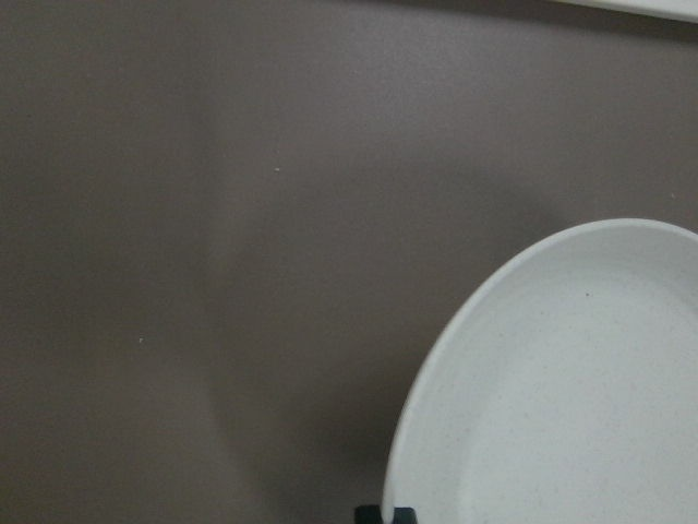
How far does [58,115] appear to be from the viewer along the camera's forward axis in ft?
0.740

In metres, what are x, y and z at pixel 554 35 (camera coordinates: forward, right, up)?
(0.279, 0.113, 0.127)

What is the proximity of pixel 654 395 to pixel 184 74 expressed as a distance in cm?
25.3

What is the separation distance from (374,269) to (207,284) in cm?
8.0

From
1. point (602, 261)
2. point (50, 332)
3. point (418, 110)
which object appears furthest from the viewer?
point (418, 110)

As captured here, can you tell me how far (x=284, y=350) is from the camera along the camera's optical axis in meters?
0.242

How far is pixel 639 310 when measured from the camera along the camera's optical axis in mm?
211

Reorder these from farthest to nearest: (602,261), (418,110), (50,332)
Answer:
(418,110) > (50,332) > (602,261)

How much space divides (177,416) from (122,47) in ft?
0.561

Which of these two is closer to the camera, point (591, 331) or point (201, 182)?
point (591, 331)

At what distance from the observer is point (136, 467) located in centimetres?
22.8

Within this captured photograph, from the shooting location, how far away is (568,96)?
0.280m

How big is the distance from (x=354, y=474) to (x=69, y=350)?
14.3cm

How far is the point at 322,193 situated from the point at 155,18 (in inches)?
4.40

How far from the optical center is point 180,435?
232 mm

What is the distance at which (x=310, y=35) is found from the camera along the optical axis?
0.250 meters

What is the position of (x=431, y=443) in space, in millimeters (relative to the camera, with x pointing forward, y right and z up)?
(185, 30, -65)

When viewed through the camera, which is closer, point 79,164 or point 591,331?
point 591,331

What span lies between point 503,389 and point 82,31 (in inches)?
9.43

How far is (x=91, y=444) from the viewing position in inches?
8.83

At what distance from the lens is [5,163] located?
0.221 meters

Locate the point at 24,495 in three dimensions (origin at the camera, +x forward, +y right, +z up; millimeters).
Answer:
(218, -141, -99)

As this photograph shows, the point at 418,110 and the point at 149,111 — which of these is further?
the point at 418,110
